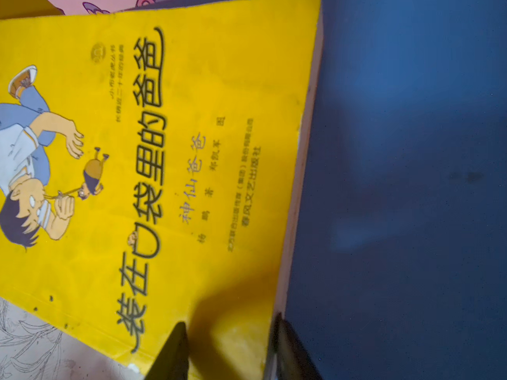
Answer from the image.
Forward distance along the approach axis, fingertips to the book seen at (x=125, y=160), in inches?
2 inches
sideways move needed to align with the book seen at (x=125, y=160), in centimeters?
Left: 5 centimeters
